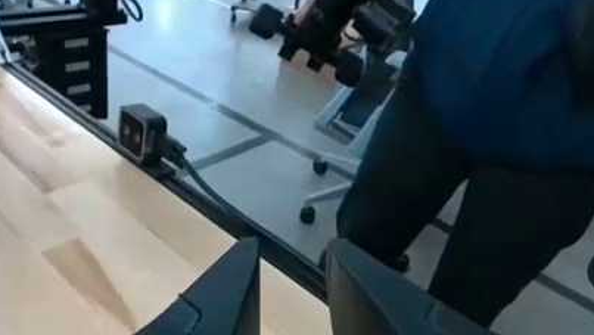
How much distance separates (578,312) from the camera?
1.59m

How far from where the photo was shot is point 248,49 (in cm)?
325.6

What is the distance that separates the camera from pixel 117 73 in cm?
258.5

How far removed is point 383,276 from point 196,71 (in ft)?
9.26

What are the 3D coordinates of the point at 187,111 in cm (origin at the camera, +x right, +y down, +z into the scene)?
(-54.1, -27.5, 232.3)

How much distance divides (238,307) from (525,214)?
671 millimetres

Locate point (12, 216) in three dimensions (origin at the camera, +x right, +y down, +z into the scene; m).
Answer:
(-0.241, 0.041, 0.381)

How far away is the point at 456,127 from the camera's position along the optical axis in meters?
0.65

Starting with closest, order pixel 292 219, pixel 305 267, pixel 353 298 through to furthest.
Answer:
pixel 353 298 → pixel 305 267 → pixel 292 219

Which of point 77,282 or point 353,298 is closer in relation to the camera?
point 353,298

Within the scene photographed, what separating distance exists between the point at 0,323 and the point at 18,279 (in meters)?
0.04

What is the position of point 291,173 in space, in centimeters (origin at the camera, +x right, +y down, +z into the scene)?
(-3.0, 2.6, 197.9)

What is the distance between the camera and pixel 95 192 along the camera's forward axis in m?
0.43

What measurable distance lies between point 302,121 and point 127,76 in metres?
1.02

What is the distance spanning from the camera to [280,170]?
1.99m

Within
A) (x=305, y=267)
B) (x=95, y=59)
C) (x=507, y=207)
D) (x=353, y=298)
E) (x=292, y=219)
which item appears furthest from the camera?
(x=292, y=219)

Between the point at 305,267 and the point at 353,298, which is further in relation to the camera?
the point at 305,267

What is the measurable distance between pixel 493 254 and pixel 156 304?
534 millimetres

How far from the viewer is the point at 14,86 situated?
23.06 inches

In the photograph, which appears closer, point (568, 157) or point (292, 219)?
point (568, 157)

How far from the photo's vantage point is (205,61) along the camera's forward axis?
9.658 ft

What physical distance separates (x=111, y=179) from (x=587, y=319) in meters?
1.64

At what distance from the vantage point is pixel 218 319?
6.7 centimetres
